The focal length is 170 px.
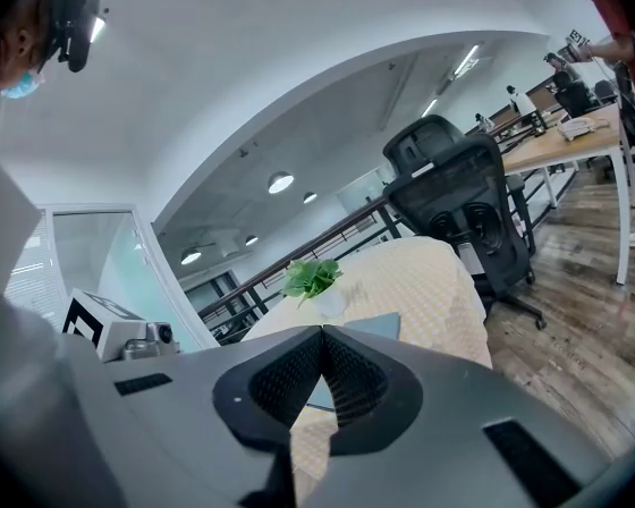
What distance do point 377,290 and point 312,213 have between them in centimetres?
542.1

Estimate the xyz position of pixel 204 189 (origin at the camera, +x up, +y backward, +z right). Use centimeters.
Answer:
(137.6, -323.7, -250.1)

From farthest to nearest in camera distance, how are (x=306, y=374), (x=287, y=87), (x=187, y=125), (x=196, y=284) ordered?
(x=196, y=284), (x=187, y=125), (x=287, y=87), (x=306, y=374)

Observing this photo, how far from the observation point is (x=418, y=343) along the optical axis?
250mm

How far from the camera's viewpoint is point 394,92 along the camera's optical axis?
314.6cm

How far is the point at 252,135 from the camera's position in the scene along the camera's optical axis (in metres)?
1.311

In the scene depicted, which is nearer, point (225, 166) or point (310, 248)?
point (310, 248)

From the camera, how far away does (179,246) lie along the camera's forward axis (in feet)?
13.113

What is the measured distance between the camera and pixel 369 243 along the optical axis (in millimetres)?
1230

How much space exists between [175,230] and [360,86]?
562.2 cm

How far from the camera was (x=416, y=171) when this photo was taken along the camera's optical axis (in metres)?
0.525

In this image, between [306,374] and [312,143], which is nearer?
[306,374]

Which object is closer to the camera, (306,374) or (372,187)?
(306,374)

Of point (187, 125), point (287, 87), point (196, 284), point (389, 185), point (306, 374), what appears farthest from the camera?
point (196, 284)

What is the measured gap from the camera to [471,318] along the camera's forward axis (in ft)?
0.963

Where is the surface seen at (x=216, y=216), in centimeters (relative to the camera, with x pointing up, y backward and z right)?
(102.4, -430.6, -283.3)

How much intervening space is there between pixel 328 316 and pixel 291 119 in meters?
3.799

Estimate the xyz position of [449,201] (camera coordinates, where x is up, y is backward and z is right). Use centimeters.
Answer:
(20.7, -56.5, 53.4)

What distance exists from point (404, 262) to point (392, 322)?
28.9 centimetres

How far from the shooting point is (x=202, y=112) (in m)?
1.183

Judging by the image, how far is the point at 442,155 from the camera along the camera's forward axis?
0.438 m

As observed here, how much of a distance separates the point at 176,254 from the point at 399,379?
5475 mm

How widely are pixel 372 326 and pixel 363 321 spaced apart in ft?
0.113
